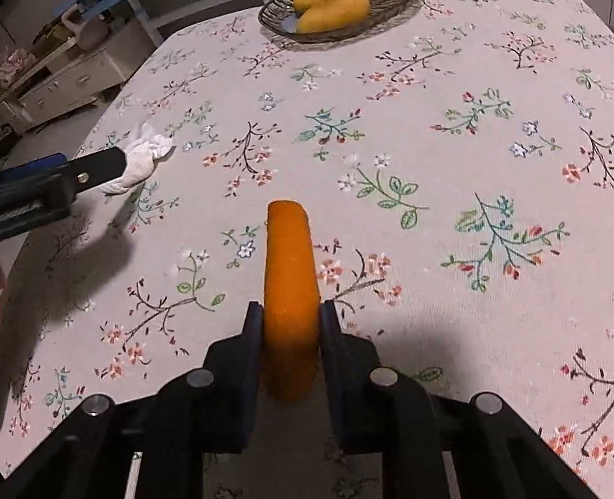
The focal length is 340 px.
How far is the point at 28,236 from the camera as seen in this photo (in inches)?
9.01

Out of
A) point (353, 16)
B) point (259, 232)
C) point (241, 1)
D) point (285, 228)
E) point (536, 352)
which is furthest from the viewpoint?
point (241, 1)

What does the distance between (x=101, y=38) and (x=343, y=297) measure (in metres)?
1.659

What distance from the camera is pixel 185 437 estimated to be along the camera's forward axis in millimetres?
58

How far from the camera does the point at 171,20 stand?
3.655ft

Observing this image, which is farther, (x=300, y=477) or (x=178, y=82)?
(x=178, y=82)

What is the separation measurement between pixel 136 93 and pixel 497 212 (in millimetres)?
331

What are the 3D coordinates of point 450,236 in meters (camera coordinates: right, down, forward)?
(0.057, -0.005, 0.129)

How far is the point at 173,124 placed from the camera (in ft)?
0.766

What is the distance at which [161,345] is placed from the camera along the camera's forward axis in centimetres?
14.2

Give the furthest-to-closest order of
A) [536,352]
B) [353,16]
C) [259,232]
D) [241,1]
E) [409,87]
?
1. [241,1]
2. [353,16]
3. [409,87]
4. [259,232]
5. [536,352]

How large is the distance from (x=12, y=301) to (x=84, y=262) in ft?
0.313

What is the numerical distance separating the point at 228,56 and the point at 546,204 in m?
0.275

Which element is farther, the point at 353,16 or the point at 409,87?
the point at 353,16

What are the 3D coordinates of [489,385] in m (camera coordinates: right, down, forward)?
(0.061, 0.046, 0.097)

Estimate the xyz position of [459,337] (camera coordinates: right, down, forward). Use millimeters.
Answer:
(53, 31, 109)

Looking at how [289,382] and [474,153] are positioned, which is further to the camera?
[474,153]

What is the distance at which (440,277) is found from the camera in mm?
122

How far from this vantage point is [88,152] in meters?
0.259

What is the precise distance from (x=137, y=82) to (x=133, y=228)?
0.710 ft

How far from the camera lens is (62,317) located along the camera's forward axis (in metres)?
0.169

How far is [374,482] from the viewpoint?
92 mm

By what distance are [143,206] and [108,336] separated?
0.084 metres
